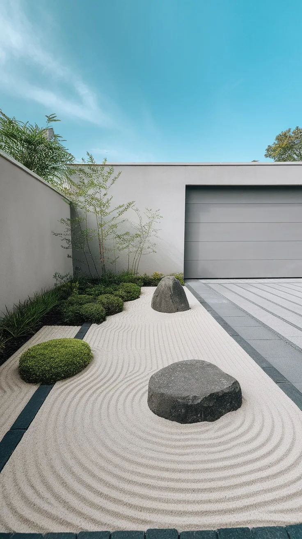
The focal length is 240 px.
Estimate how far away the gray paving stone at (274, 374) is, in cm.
226.4
